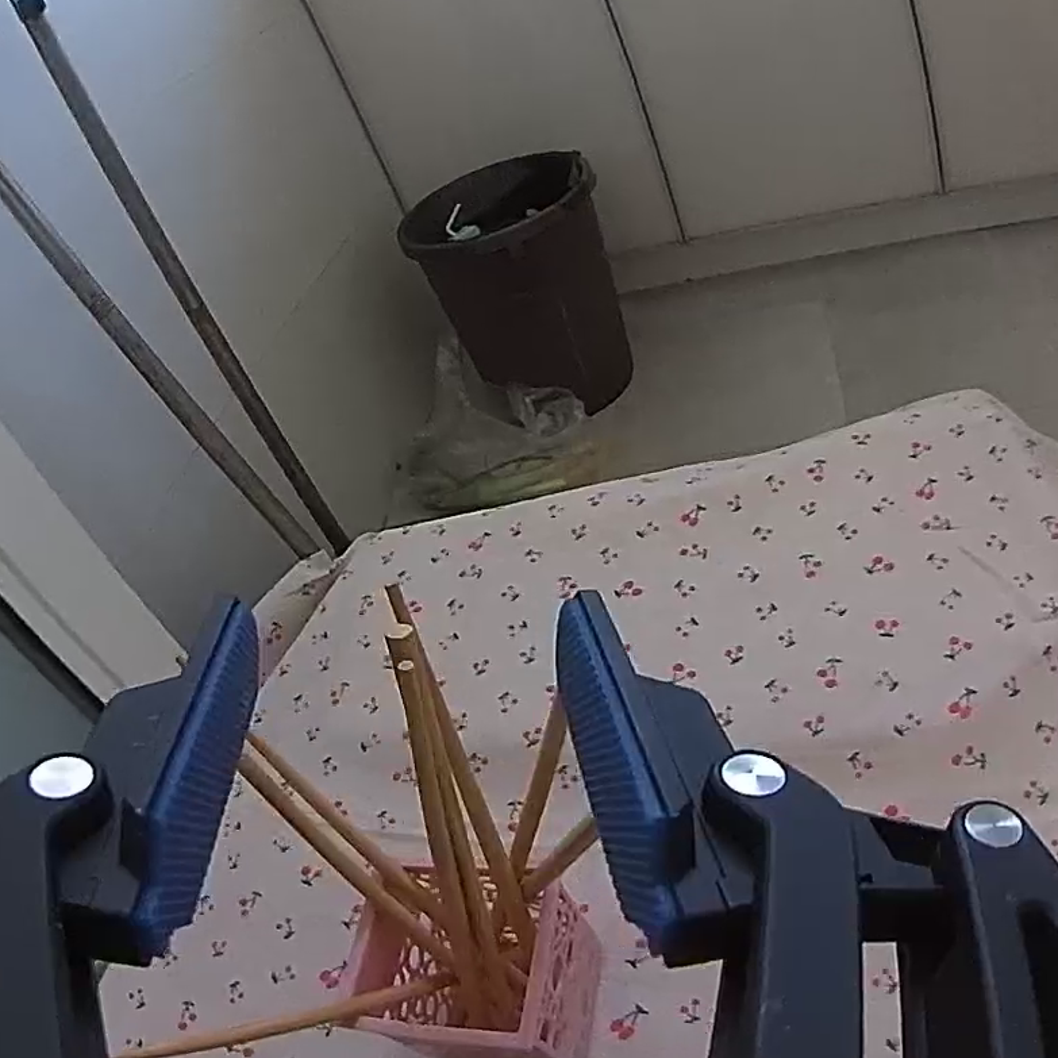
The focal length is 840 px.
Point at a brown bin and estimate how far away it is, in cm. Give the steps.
Position in the image: (526, 292)
Endpoints: (444, 307), (611, 274)
Span in pixels = sqrt((611 - 444)**2 + (307 - 274)**2) = 170 px
Actual span ~ 21.1 cm
Depth = focal length * actual span / span in pixels = 840 * 21.1 / 170 = 104.3 cm
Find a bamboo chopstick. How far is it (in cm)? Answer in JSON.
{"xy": [420, 987], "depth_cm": 26.2}
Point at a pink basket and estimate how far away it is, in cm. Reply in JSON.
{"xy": [570, 993], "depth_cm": 26.9}
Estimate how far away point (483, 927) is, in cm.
25.4
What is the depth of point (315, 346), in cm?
98.7
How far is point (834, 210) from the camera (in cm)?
104.8
